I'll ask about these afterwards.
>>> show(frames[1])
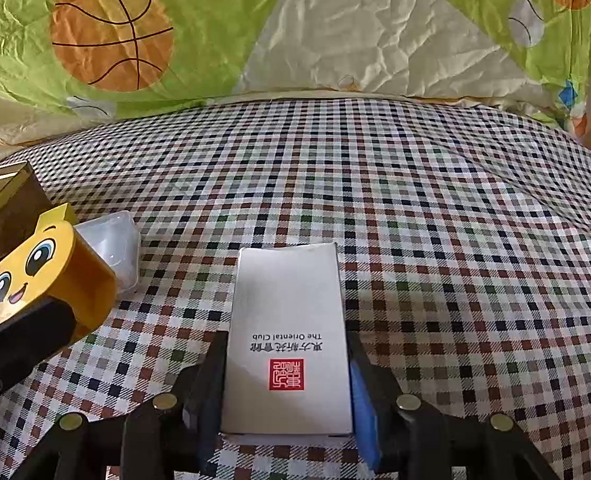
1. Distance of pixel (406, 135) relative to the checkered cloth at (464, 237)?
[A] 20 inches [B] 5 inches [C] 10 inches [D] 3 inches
B
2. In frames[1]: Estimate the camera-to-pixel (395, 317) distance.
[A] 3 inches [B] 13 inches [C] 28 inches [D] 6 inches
D
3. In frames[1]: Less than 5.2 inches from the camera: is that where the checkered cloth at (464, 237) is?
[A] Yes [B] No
B
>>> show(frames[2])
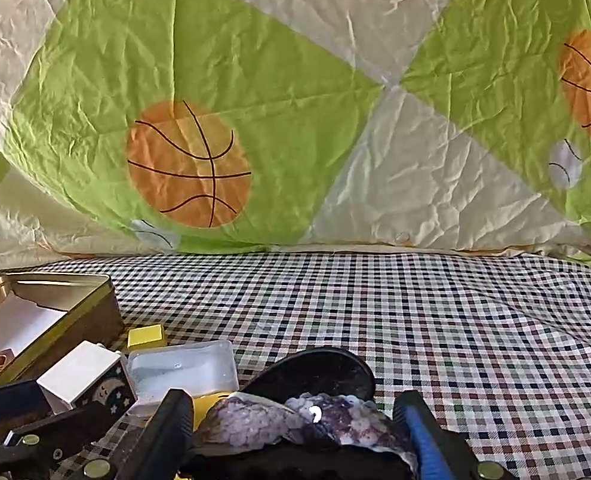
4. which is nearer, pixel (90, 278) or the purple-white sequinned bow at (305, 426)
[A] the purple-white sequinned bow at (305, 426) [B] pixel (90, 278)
A
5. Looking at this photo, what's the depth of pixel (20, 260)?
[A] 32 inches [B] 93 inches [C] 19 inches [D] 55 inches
C
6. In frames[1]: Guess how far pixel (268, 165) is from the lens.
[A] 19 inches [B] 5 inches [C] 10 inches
C
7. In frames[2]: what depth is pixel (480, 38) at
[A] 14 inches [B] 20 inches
A
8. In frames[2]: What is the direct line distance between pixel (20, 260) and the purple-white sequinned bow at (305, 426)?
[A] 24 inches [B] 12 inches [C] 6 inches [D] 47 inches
A
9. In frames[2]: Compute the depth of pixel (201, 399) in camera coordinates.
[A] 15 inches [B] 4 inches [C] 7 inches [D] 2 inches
C
